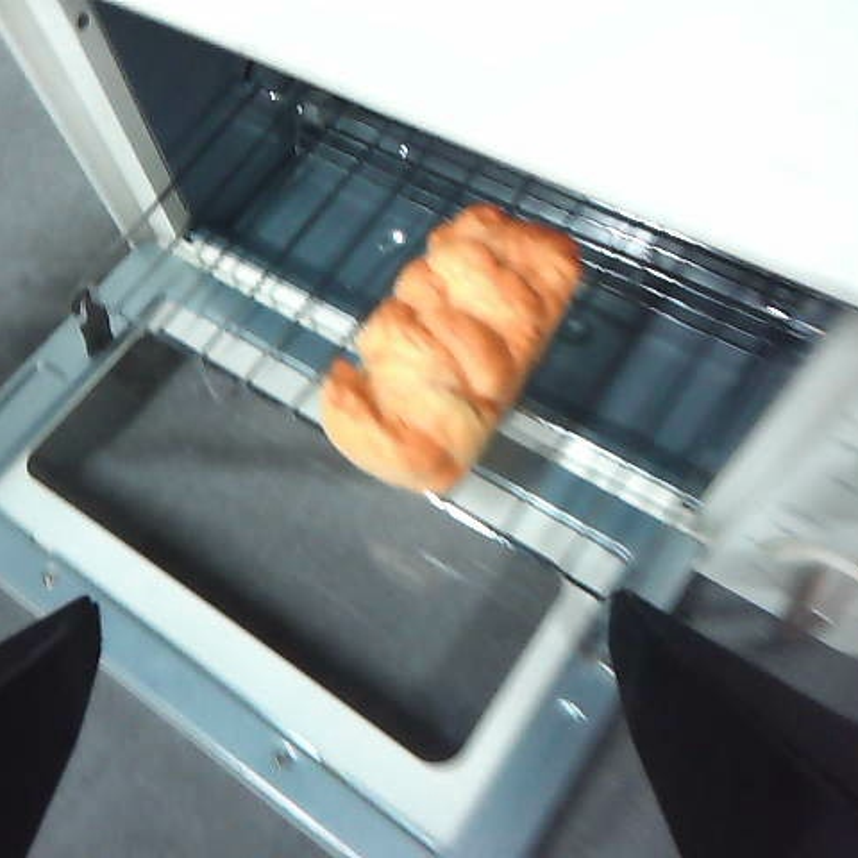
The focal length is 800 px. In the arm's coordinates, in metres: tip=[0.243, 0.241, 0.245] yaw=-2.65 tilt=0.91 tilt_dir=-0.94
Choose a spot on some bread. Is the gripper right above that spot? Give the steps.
Bread: pixel (449, 347)
Going straight down, the gripper lands at: (448, 777)
Error right in the picture ≈ 0.014 m
Error up in the picture ≈ 0.116 m
Picture right, in the arm's axes = (cos(yaw), sin(yaw)) = (cos(-2.65), sin(-2.65)) = (-0.882, -0.472)
Picture up, in the arm's axes = (-sin(yaw), cos(yaw)) = (0.472, -0.882)
Move = error right × picture right + error up × picture up = 0.014 × (-0.882, -0.472) + 0.116 × (0.472, -0.882) = (0.042, -0.109) m
Goal = tip + move = (0.243, 0.241) + (0.042, -0.109) = (0.285, 0.132) m
Distance to move = √(0.042² + (-0.109)²) = 0.117 m
Lined up (within 0.02 m)? 0.117 ≥ 0.02, so no
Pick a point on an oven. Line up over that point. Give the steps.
Oven: pixel (385, 653)
Going straight down, the gripper lands at: (448, 777)
Error right in the picture ≈ -0.026 m
Error up in the picture ≈ 0.051 m
Picture right, in the arm's axes = (cos(yaw), sin(yaw)) = (cos(-2.65), sin(-2.65)) = (-0.882, -0.472)
Picture up, in the arm's axes = (-sin(yaw), cos(yaw)) = (0.472, -0.882)
Move = error right × picture right + error up × picture up = -0.026 × (-0.882, -0.472) + 0.051 × (0.472, -0.882) = (0.047, -0.033) m
Goal = tip + move = (0.243, 0.241) + (0.047, -0.033) = (0.290, 0.208) m
Distance to move = √(0.047² + (-0.033)²) = 0.057 m
Lined up already (within 0.02 m)? 0.057 ≥ 0.02, so no
